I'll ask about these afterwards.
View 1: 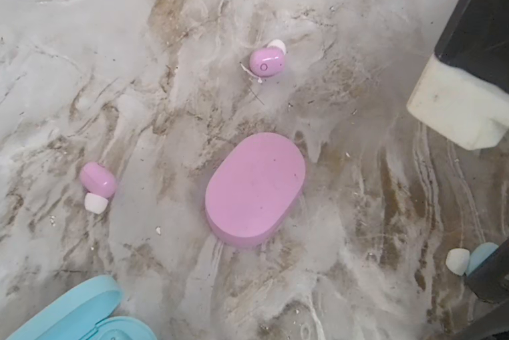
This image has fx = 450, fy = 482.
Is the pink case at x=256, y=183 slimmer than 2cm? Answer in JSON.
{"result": false}
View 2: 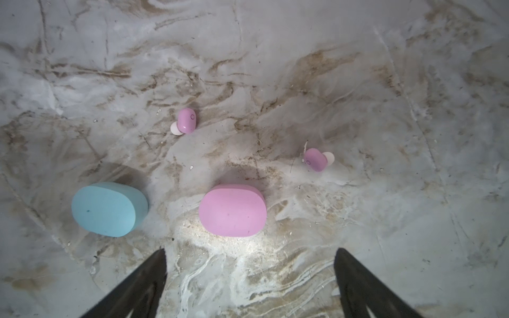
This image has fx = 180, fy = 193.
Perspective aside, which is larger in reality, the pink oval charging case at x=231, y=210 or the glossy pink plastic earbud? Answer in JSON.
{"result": "pink oval charging case"}
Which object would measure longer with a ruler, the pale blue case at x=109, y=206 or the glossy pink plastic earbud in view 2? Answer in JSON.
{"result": "pale blue case"}
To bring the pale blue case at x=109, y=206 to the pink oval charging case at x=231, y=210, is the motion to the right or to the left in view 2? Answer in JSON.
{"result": "right"}
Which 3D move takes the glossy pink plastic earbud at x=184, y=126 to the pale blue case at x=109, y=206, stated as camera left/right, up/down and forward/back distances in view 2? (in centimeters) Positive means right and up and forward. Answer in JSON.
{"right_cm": -6.4, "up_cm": -6.5, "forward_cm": -0.4}
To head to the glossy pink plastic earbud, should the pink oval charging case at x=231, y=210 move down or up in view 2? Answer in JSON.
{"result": "up"}
